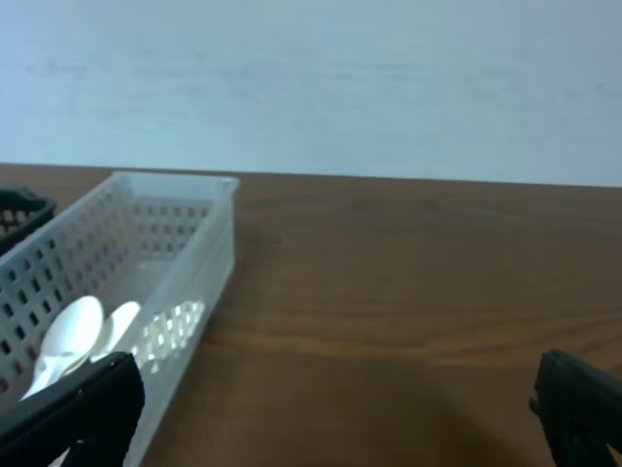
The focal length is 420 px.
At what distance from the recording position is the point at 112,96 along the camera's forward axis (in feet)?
1.917

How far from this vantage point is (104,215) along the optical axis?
0.385 meters

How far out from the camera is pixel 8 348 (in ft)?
0.983

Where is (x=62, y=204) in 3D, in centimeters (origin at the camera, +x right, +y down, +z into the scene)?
(-31.8, -3.7, 55.2)

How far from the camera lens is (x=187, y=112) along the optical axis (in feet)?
1.910

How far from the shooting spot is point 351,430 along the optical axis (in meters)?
0.270

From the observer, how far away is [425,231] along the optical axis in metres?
0.485

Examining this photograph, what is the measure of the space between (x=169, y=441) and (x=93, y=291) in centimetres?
17.4

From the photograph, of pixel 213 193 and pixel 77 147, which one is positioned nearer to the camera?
pixel 213 193

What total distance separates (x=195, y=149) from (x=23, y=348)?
365 mm

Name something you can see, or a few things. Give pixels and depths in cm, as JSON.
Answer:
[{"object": "pale wall", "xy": [438, 78], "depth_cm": 51.5}, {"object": "white basket", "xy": [115, 278], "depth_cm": 41.0}]

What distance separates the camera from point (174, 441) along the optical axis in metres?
0.267

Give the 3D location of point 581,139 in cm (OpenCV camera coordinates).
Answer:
(35.5, -12.3, 53.1)

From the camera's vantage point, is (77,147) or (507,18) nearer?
(507,18)

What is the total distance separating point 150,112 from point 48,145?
7.10 inches

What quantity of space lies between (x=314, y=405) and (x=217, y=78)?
432mm

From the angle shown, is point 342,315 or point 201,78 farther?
point 201,78

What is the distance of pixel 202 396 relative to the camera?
297 millimetres
